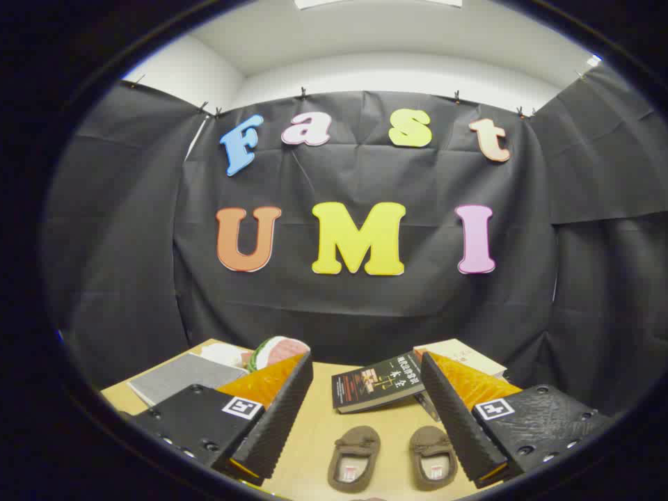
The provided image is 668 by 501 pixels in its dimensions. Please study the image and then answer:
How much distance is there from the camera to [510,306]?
0.701 meters

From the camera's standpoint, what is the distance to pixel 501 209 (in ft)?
2.371

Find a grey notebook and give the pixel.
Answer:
(179, 377)

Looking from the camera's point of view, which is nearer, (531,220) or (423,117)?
(531,220)

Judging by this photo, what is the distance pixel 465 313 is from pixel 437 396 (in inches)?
32.87

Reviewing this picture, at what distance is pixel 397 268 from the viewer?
0.817 meters

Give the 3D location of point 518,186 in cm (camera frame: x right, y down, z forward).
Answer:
(79.4, -34.4, 70.3)

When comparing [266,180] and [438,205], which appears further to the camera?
[266,180]

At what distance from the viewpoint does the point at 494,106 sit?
0.706 meters

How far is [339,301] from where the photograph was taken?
0.852 metres

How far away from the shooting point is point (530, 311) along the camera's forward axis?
0.658 meters

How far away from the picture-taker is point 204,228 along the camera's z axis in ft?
3.214

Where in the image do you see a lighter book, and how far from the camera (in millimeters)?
[464,356], 476 millimeters

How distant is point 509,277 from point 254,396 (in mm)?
989

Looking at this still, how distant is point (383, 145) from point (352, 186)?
0.253 metres

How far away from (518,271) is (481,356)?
0.503 metres

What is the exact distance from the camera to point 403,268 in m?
0.814

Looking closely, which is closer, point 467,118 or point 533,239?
point 533,239

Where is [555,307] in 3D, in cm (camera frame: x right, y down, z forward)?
(96.4, 29.7, 58.8)

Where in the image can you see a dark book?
(377, 381)
